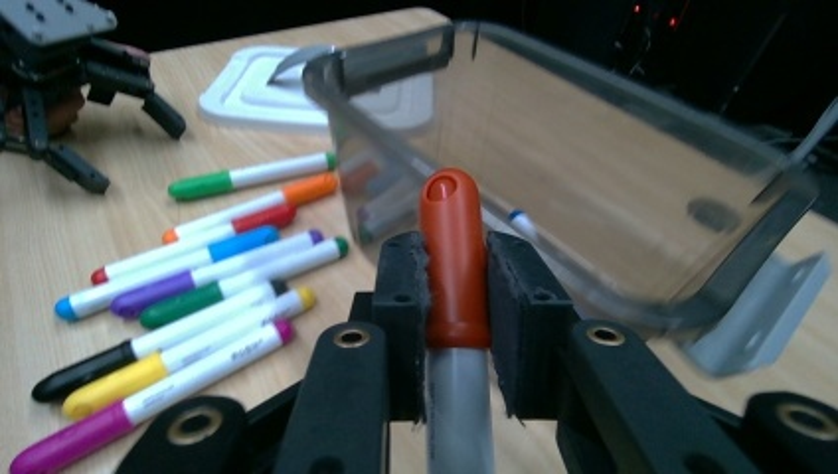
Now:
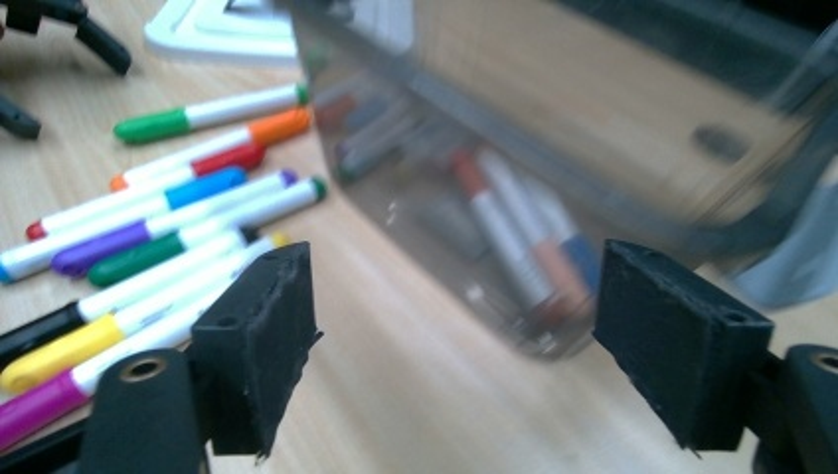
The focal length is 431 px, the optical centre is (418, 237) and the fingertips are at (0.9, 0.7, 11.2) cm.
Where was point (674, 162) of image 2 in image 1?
[665, 233]
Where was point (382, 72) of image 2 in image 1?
[391, 150]
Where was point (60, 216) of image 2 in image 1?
[120, 264]
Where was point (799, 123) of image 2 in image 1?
[763, 207]
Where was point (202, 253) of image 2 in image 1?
[237, 302]
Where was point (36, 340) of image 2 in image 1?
[94, 373]
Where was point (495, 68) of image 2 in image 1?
[503, 136]
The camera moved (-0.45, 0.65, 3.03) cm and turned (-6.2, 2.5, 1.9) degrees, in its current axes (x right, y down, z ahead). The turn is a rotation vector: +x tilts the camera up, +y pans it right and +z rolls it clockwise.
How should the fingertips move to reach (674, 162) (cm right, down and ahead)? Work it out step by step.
In image 1: (665, 233)
Lens distortion: small
Without the rotation = (665, 233) rotated by (6.2, -2.5, -1.9) degrees = (641, 179)
Disparity in x = 641 - 674 = -33 px
Pixels from centre = 641 - 418 = 223 px
Depth = (focal length × move right - pixels from centre × move ahead) / disparity = (431 × (-0.45) - 223 × 3.03) / (-33) = (-193.95 - 675.69) / (-33) = -869.64 / (-33) = 26.4 cm
Right of the camera ≈ 15.9 cm
Down from the camera ≈ -4.6 cm
Offset = (right, down, depth) - fingertips = (15.9, -4.6, 26.4) - (0.9, 0.7, 11.2) = (15.0, -5.3, 15.2) cm
Between the fingers? no
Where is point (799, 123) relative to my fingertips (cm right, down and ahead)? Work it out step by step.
In image 1: (763, 207)
Lens distortion: small
Without the rotation = (763, 207) rotated by (6.2, -2.5, -1.9) degrees = (736, 150)
Disparity in x = 736 - 799 = -63 px
Pixels from centre = 736 - 418 = 318 px
Depth = (focal length × move right - pixels from centre × move ahead) / disparity = (431 × (-0.45) - 318 × 3.03) / (-63) = (-193.95 - 963.54) / (-63) = -1157.49 / (-63) = 18.4 cm
Right of the camera = (x - centre x) × depth / focal length = (799 - 418) × 18.4 / 431 = 16.3 cm
Down from the camera = (y - centre y) × depth / focal length = (123 - 237) × 18.4 / 431 = -4.9 cm
Offset = (right, down, depth) - fingertips = (16.3, -4.9, 18.4) - (0.9, 0.7, 11.2) = (15.4, -5.6, 7.2) cm
Between the fingers? no
